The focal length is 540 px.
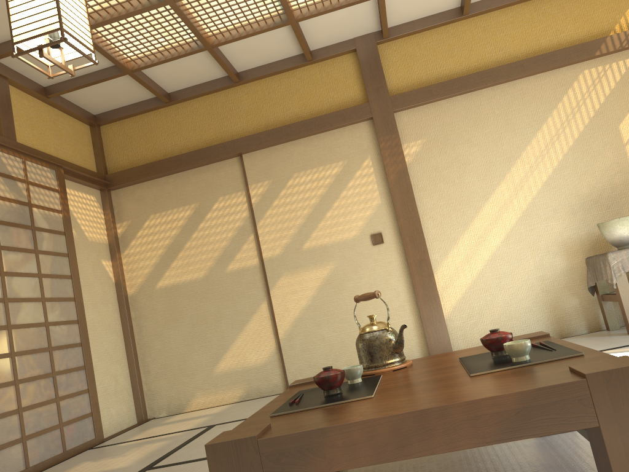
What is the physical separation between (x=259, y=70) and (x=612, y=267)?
11.2 ft

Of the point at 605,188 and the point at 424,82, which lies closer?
the point at 605,188

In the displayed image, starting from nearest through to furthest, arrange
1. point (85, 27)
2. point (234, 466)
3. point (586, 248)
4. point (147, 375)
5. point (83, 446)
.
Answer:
point (234, 466) → point (85, 27) → point (83, 446) → point (586, 248) → point (147, 375)

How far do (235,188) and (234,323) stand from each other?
4.14 feet

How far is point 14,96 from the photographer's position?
4.37 metres

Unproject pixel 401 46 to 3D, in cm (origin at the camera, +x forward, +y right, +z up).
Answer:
(499, 80, 173)

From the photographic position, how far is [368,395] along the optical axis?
4.93 feet

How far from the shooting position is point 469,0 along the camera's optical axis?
15.1 feet

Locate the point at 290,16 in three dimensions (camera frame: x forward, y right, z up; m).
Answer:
(4.26, -0.19, 1.71)

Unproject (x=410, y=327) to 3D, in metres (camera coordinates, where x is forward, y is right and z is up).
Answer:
(4.71, 0.83, -0.79)

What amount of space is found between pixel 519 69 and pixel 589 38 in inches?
26.0

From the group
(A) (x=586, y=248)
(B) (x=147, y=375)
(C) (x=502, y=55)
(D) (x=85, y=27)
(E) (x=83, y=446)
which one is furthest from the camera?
(B) (x=147, y=375)

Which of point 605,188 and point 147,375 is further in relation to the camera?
point 147,375

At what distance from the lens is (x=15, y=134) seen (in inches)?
165

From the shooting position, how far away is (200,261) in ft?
16.9

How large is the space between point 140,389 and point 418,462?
3.71 m

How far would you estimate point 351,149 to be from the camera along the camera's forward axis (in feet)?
16.3

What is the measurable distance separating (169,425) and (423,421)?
357 cm

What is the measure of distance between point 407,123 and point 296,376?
2.47 metres

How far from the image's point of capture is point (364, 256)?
485cm

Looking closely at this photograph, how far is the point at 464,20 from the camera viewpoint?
491 centimetres

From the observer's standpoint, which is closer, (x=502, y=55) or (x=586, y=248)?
(x=586, y=248)

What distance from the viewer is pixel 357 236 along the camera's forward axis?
488 centimetres
